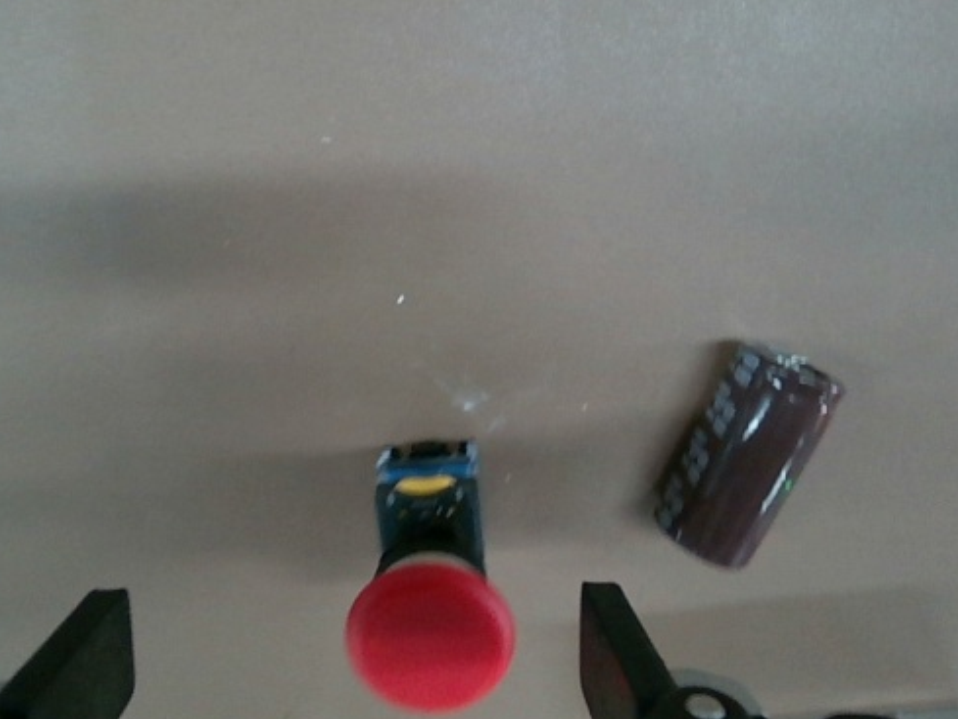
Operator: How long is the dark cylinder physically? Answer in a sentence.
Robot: It's about 6.3 cm long.
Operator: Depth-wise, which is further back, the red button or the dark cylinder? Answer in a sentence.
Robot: I'd go with the dark cylinder.
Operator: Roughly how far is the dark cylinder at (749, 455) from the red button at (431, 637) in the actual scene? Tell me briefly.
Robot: roughly 10.4 cm
